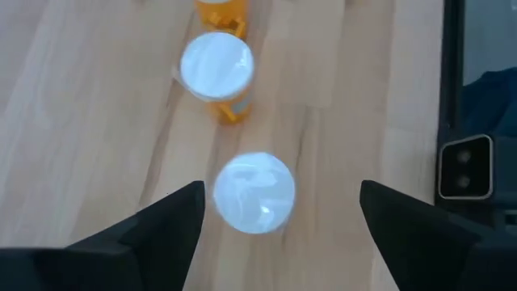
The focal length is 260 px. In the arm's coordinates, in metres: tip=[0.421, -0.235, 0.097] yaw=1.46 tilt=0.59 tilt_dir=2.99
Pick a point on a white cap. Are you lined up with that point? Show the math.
White cap: pixel (254, 187)
Going straight down, the gripper lands at: (277, 198)
Offset right in the image: about -0.013 m
Offset up in the image: about 0.007 m
Image right, in the arm's axes = (cos(yaw), sin(yaw)) = (cos(1.46), sin(1.46)) = (0.111, 0.994)
Image up, in the arm's axes = (-sin(yaw), cos(yaw)) = (-0.994, 0.111)
Move = offset right * image right + offset up * image up = -0.013 * (0.111, 0.994) + 0.007 * (-0.994, 0.111) = (-0.008, -0.012) m
New position = tip + move = (0.421, -0.235) + (-0.008, -0.012) = (0.413, -0.247) m
Length of the move = sqrt((-0.008)^2 + (-0.012)^2) = 0.014 m
Lined up (within 0.02 m)? 0.014 < 0.02, so yes
